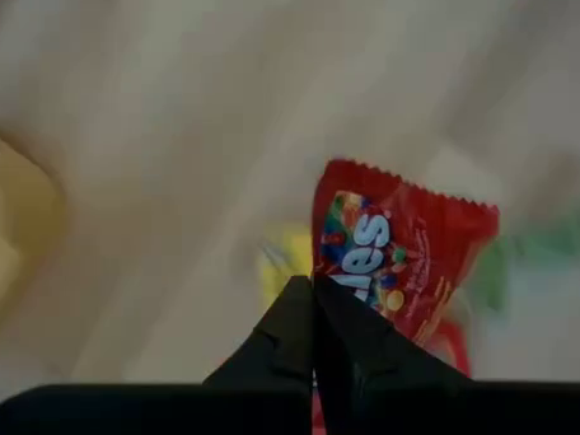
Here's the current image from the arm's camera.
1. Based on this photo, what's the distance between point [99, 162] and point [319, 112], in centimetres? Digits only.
11.9
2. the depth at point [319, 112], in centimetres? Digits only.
20.6
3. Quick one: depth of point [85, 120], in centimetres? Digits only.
21.4
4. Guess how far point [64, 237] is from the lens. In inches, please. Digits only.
8.5
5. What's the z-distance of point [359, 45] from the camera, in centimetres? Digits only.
20.3
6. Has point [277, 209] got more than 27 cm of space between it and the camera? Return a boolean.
False
